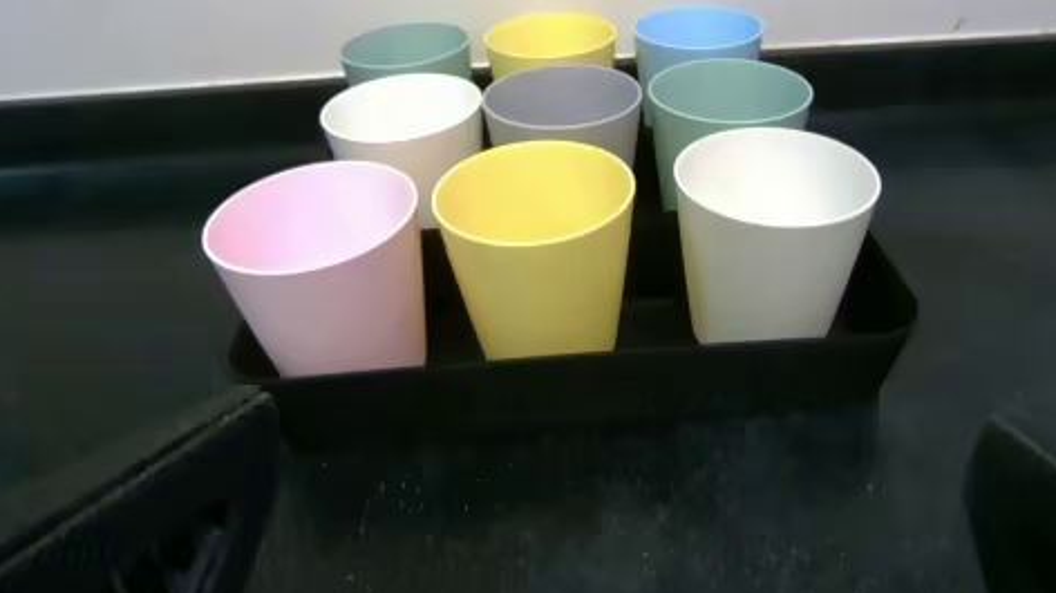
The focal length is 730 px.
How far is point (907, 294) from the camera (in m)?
0.277
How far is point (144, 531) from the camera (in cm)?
7.2
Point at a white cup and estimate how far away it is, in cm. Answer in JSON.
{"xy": [777, 186], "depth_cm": 29.4}
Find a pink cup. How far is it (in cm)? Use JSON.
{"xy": [312, 236], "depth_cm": 28.6}
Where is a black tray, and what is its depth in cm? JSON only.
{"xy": [663, 379], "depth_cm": 26.6}
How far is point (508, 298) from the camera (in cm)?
25.4
